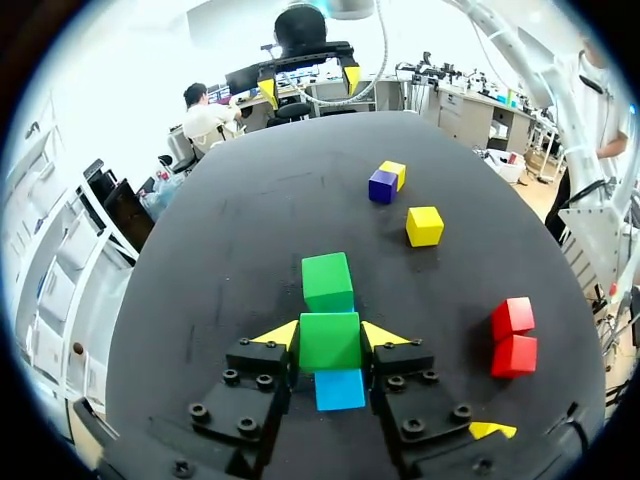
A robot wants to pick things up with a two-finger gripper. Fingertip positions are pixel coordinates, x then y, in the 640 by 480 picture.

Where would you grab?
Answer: [[370, 174], [406, 204]]

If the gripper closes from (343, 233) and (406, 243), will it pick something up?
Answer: No

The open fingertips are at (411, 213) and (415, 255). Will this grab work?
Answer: Yes

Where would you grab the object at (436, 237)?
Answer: [[392, 229], [450, 239]]

